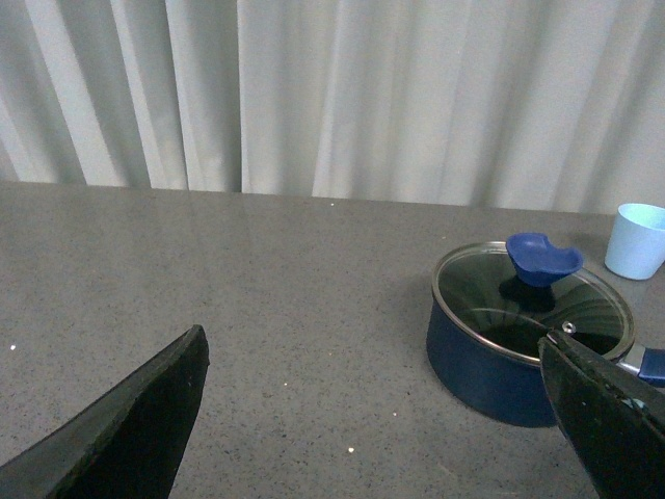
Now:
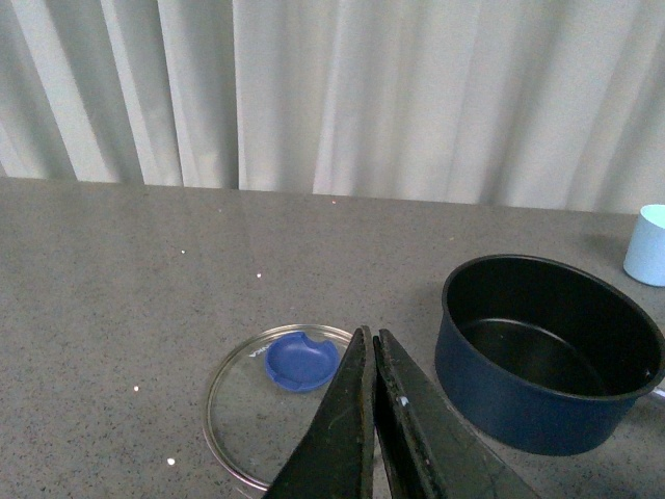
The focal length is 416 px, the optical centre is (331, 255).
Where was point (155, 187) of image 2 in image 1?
[161, 191]
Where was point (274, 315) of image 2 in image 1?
[277, 306]
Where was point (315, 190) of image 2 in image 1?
[314, 193]
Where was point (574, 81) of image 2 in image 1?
[556, 89]
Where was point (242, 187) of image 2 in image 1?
[245, 191]
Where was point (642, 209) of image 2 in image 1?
[620, 207]
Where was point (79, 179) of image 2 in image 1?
[89, 183]
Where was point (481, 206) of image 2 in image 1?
[472, 207]
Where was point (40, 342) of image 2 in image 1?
[58, 331]
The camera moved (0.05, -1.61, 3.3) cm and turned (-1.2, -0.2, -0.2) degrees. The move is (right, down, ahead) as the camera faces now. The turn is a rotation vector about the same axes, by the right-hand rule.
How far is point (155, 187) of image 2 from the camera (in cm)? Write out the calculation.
Match in image 1: (161, 191)
Lens distortion: small
With the camera's turn undone = (161, 191) rotated by (1.2, 0.2, 0.2) degrees = (162, 182)
Disparity in x = 162 − 155 = 7 px, too small to triangulate
Depth by eye ≈ 73.4 cm
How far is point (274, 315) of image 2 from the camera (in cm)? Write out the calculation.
Match in image 1: (277, 306)
Lens distortion: small
With the camera's turn undone = (277, 306) rotated by (1.2, 0.2, 0.2) degrees = (278, 297)
Disparity in y = 297 − 315 = -18 px
Pixels from centre = 297 − 255 = 42 px
Depth = (focal length × move down − pixels from centre × move ahead) ÷ disparity = (416 × (-1.61) − 42 × 3.3) ÷ (-18) = (-669.76 − 138.6) ÷ (-18) = -808.36 ÷ (-18) = 44.9 cm
